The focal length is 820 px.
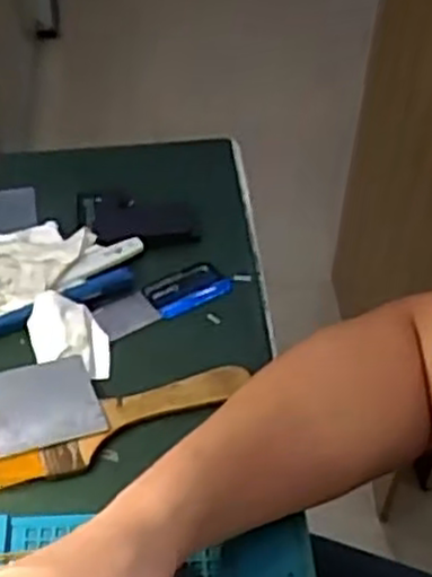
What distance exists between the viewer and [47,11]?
2.453m

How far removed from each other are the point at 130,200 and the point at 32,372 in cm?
17.5

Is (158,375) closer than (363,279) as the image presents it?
Yes

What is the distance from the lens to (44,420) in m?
0.462

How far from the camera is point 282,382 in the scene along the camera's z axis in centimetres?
42.0

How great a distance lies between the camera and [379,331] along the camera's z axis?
0.460m

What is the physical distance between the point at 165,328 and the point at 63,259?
0.287 ft

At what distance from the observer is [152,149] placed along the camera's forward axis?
0.684 meters

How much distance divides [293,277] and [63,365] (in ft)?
4.377

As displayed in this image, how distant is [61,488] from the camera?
444mm

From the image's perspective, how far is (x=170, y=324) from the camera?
53.6 cm

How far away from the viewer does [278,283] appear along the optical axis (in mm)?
1800

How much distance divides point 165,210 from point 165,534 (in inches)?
12.47

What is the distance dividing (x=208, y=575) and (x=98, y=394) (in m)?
0.137

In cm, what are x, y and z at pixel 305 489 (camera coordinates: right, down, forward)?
(4.5, 10.0, 40.5)

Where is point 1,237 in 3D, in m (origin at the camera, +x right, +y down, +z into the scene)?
(-0.149, -0.034, 0.573)

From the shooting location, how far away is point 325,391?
420mm

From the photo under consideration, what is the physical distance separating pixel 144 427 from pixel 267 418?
4.17 inches

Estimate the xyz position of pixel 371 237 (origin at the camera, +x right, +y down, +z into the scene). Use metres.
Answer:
(0.240, -0.072, 1.344)
